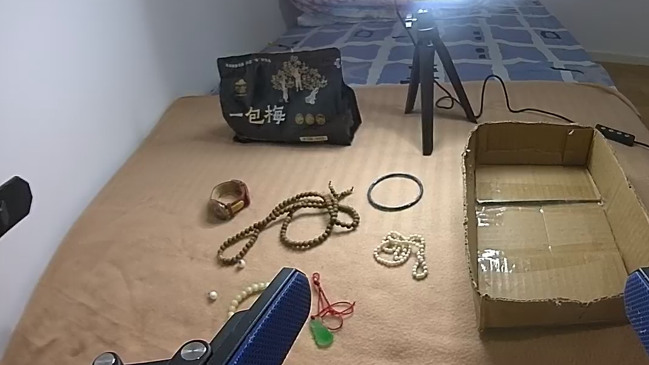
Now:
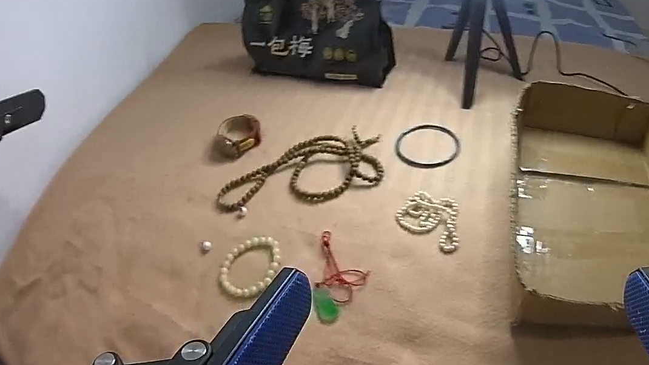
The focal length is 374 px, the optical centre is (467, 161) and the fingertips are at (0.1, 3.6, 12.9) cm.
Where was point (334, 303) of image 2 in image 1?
[328, 331]
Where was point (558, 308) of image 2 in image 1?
[513, 310]
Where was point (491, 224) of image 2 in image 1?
[456, 252]
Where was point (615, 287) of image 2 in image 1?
[570, 290]
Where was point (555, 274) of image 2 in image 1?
[515, 286]
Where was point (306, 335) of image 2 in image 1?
[308, 357]
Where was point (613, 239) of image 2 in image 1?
[566, 250]
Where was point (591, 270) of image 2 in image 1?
[547, 279]
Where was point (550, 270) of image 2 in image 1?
[509, 283]
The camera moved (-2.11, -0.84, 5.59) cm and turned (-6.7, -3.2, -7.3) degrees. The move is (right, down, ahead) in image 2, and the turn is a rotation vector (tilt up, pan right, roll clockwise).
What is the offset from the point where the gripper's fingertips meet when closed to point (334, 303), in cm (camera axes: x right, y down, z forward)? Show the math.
Match in image 1: (328, 331)
Lens distortion: too large to triangulate
Depth by eye: about 26.4 cm
Right of the camera: about -10.4 cm
Down from the camera: about 11.1 cm
From the fingertips = (right, down, depth) - fingertips = (-10.4, 11.1, 26.4) - (0.1, 3.6, 12.9) = (-10.5, 7.5, 13.5) cm
Between the fingers? no
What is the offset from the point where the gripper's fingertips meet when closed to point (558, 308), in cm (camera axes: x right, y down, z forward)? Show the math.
Match in image 1: (513, 310)
Lens distortion: too large to triangulate
Depth by eye: about 22.1 cm
Right of the camera: about 5.8 cm
Down from the camera: about 9.4 cm
From the fingertips = (right, down, depth) - fingertips = (5.8, 9.4, 22.1) - (0.1, 3.6, 12.9) = (5.7, 5.8, 9.2) cm
Between the fingers? no
